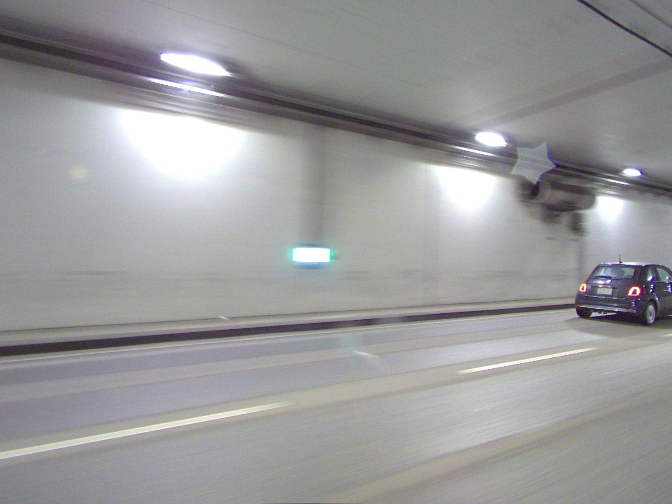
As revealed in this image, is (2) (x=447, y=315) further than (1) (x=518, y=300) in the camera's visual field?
No

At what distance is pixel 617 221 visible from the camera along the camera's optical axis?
1822 cm

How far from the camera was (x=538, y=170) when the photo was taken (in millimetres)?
15050

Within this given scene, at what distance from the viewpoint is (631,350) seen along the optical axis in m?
7.09

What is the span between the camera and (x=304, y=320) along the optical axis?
8.61 metres

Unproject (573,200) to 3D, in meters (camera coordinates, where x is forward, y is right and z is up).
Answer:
(15.01, 8.32, 1.76)

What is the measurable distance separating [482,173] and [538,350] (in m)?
7.67

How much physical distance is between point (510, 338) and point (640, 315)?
5890 mm

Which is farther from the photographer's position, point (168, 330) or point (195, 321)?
point (195, 321)

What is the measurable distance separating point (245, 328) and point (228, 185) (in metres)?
2.95

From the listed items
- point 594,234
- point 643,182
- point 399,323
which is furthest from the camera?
point 643,182

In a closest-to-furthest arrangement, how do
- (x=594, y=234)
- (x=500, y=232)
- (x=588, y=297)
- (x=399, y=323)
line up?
(x=399, y=323) < (x=588, y=297) < (x=500, y=232) < (x=594, y=234)

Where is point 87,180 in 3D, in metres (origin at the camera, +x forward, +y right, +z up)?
(7.30, -4.52, 1.25)

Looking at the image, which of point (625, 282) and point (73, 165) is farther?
point (625, 282)

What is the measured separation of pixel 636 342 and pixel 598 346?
3.51 feet

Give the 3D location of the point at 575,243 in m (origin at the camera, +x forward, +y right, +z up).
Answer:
(16.35, 9.16, 0.31)

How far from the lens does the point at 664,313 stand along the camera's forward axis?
36.3 feet

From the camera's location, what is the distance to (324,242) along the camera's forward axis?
1011 cm

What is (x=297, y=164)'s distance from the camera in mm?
9680

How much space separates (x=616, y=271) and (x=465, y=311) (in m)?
3.49

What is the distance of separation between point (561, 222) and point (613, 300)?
692 centimetres

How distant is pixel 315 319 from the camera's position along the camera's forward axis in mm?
8709

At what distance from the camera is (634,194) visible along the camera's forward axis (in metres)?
19.1
